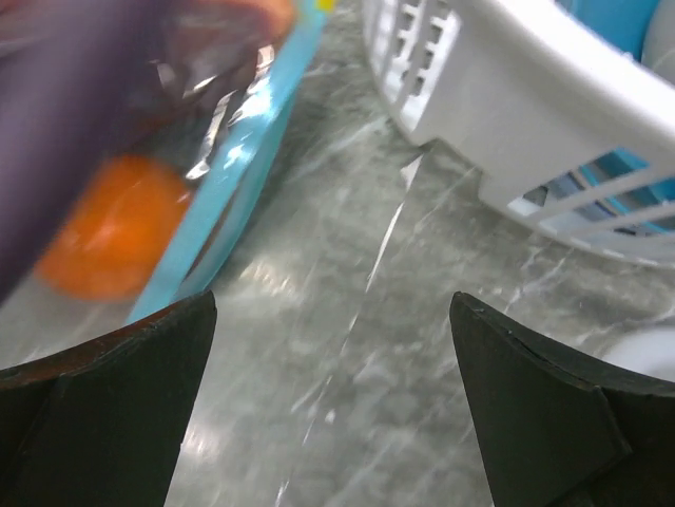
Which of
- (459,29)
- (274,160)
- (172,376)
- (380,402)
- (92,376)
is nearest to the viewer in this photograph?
(92,376)

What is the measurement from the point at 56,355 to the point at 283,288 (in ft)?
0.55

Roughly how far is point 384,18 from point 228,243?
6.59 inches

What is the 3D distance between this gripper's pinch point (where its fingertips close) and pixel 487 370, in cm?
5.9

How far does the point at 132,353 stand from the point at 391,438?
18.7 centimetres

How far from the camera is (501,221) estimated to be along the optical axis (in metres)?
0.28

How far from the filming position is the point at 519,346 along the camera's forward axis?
0.09m

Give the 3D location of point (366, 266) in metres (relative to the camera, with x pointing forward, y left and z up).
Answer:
(0.261, -0.013, -0.010)

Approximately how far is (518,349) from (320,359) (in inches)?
6.65

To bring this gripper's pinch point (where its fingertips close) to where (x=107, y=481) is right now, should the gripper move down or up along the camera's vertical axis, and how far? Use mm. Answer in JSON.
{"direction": "down", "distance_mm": 29}

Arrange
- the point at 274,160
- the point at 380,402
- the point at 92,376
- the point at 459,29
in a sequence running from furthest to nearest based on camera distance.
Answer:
1. the point at 274,160
2. the point at 380,402
3. the point at 459,29
4. the point at 92,376

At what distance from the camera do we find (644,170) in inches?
6.09

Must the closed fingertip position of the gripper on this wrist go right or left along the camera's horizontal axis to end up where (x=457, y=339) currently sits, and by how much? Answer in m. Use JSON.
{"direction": "right", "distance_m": 0.044}

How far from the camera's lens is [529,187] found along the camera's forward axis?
21.3cm

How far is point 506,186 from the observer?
226mm

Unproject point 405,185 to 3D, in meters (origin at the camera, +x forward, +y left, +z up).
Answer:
(0.274, -0.039, 0.043)

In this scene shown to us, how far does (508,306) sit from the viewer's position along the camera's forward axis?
263 millimetres

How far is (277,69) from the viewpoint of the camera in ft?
0.65

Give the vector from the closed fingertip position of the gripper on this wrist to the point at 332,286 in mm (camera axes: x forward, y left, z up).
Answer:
(107, 3, -3)

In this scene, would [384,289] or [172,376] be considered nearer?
[172,376]

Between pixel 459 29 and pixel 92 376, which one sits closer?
pixel 92 376

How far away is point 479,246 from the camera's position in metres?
0.27

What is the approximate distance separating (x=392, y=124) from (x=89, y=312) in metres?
0.22

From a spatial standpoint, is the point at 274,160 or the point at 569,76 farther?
the point at 274,160

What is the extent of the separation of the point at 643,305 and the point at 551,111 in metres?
0.19

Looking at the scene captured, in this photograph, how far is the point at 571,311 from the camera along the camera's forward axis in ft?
0.87

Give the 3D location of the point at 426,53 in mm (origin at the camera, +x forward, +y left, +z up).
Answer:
(196, -38, 94)
